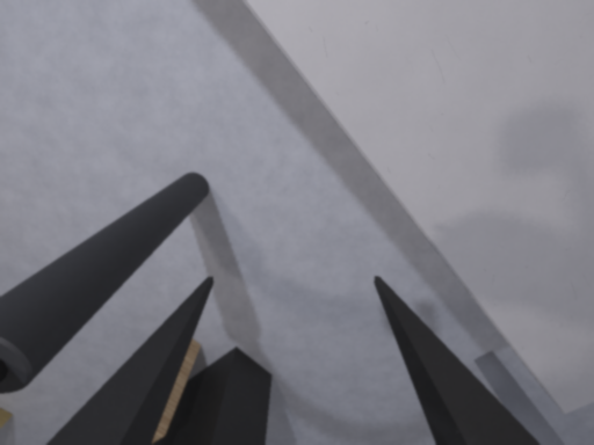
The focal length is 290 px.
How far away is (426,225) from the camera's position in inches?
9.70

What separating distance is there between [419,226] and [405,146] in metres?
0.071

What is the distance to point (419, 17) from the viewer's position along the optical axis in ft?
0.618

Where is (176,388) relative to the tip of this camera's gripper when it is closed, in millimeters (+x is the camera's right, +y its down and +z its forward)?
(-384, 510, 803)

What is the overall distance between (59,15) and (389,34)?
0.901m

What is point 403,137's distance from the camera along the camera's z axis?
0.218 m

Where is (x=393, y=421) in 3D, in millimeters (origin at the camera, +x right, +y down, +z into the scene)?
(432, 887, 1291)

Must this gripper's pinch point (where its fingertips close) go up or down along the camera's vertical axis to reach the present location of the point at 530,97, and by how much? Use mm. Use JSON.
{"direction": "up", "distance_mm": 114}

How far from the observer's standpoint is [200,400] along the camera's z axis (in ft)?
3.313

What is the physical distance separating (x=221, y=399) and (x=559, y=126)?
105.1 cm

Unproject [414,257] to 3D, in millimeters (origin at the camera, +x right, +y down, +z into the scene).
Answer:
(391, 117, 961)

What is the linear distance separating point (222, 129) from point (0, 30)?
57.5cm

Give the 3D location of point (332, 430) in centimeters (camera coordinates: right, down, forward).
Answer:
(16.1, 94.9, 132.0)

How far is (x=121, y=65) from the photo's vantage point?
745mm

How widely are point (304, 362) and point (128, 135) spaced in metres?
1.007

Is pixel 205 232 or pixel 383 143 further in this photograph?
pixel 205 232

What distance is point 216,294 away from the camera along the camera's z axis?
3.371 feet

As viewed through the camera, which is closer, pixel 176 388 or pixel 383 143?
pixel 383 143

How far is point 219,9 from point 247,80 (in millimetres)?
163

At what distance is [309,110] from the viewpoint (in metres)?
0.784

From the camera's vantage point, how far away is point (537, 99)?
0.207 metres

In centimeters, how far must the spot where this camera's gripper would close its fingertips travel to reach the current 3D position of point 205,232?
85.5

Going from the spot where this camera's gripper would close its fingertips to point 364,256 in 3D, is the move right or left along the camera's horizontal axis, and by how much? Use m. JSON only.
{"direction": "right", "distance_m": 0.226}

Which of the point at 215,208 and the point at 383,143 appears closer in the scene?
the point at 383,143

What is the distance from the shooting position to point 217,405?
91.7 centimetres
